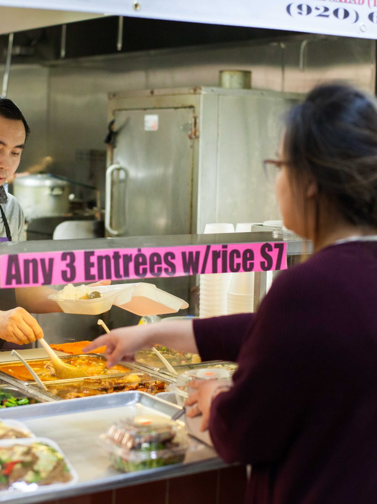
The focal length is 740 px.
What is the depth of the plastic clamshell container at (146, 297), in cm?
295.1
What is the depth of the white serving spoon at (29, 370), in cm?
262.7
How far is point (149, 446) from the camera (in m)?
1.784
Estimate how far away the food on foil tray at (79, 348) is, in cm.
313.9
